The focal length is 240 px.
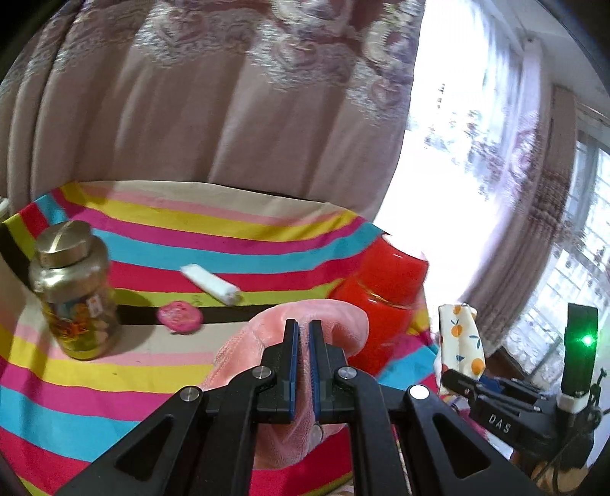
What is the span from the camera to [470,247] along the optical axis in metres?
1.08

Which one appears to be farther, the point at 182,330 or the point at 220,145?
the point at 220,145

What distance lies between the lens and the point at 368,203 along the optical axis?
70.2cm

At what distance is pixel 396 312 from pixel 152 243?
500 mm

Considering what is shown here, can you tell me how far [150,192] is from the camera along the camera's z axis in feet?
1.49

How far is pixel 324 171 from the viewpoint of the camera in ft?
2.13

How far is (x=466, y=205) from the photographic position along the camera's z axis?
1010 millimetres

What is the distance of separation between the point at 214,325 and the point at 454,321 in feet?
1.19

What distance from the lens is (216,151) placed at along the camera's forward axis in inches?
19.89

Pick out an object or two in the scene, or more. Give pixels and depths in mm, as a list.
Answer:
- pink cloth (336, 324): 131 mm

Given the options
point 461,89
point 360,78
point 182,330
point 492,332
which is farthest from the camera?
point 492,332

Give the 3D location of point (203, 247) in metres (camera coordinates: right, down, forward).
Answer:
(-0.234, -0.034, 0.527)

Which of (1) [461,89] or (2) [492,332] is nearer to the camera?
(1) [461,89]

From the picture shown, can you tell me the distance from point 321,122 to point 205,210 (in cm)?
37.7

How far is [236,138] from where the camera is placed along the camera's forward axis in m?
0.49

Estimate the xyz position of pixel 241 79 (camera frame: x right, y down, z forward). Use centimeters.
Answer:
(-13.7, -41.6, 40.5)

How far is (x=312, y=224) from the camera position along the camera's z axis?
2.255ft

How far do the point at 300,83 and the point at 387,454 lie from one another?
1.970ft
